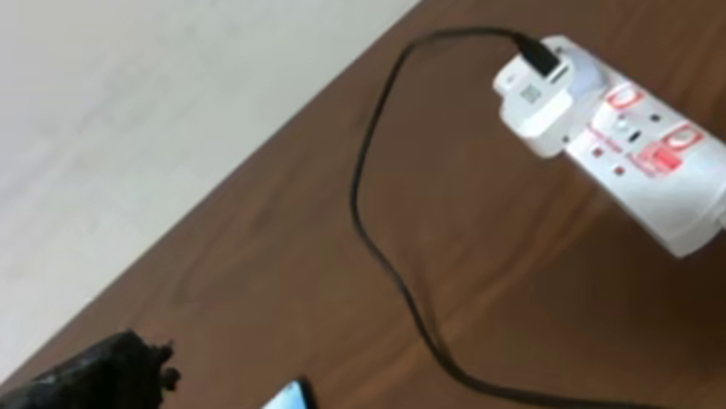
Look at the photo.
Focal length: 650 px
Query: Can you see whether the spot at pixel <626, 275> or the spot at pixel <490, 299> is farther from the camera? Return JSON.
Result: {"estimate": "spot at pixel <490, 299>"}
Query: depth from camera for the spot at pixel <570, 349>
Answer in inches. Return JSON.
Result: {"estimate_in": 14.4}
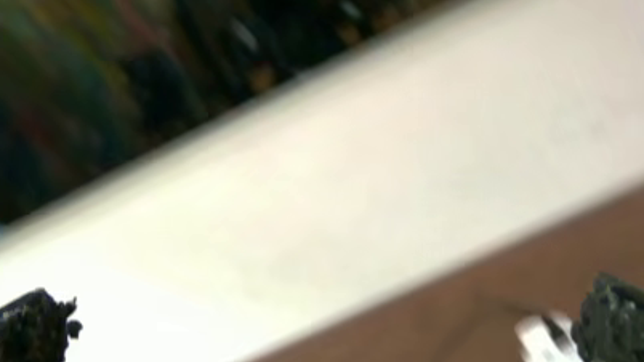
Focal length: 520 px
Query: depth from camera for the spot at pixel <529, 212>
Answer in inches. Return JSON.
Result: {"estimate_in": 33.4}
